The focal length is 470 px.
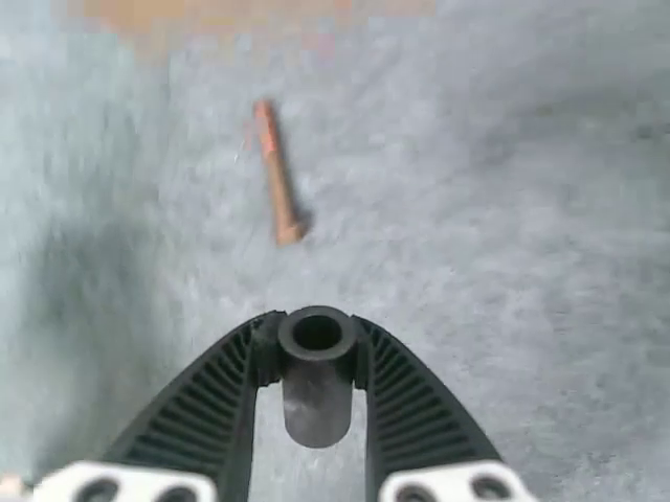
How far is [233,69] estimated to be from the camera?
0.848ft

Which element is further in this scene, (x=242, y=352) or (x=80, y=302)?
(x=80, y=302)

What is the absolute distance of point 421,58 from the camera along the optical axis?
250mm

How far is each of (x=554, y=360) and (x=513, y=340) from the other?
0.03 m

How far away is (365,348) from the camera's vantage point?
0.12 meters

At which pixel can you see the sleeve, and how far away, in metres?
(316, 382), 0.117 metres

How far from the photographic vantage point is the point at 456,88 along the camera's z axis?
251mm

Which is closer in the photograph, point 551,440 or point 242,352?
point 242,352

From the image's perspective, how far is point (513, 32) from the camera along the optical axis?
0.802ft

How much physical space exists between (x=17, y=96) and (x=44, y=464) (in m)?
0.23

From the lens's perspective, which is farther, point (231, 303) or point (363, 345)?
point (231, 303)

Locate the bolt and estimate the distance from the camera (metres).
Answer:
[276,173], 0.256 metres

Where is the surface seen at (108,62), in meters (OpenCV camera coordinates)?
(-0.132, -0.105, 0.263)

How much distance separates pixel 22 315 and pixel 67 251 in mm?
51

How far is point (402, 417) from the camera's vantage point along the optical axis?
9.3cm

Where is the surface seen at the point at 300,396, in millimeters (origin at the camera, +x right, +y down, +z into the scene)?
(-11, 38, 122)

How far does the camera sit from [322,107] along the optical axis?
0.26 m

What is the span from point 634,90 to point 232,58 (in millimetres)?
212

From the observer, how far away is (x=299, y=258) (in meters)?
0.27
